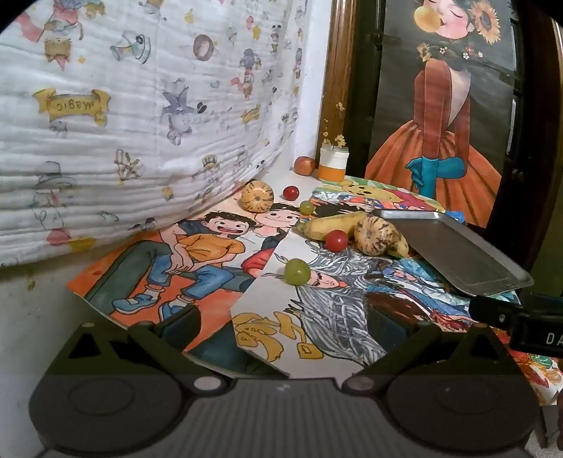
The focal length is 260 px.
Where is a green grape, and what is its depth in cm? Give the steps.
Location: (296, 272)
Opposite edges: (297, 258), (297, 285)
Apparent size = 285 − 258 = 27 px
Actual size ≈ 2.5 cm
Depth = focal length × actual size / apparent size = 260 × 2.5 / 27 = 24.1 cm
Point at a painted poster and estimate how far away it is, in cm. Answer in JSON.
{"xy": [448, 61], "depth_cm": 67.2}
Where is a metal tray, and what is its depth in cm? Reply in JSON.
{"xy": [468, 261], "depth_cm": 34.3}
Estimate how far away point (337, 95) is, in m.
0.700
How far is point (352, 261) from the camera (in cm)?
30.8
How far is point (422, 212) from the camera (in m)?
0.507
